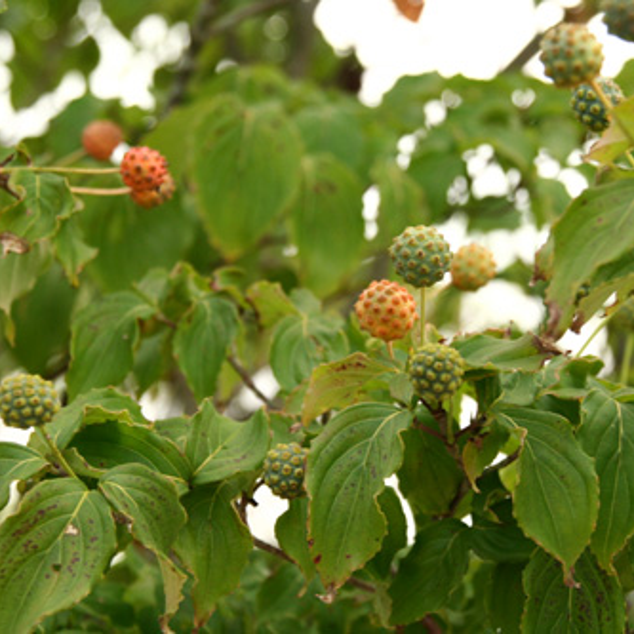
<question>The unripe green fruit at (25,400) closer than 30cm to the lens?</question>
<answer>No.</answer>
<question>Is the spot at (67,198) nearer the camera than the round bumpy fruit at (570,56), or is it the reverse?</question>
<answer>round bumpy fruit at (570,56)</answer>
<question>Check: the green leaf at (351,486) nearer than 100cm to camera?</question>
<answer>Yes.</answer>
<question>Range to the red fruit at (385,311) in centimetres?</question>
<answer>51.4</answer>
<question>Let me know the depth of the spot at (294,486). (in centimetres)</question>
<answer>49.9</answer>
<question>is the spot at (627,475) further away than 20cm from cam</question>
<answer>Yes.</answer>
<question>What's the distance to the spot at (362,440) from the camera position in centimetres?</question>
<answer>48.7</answer>
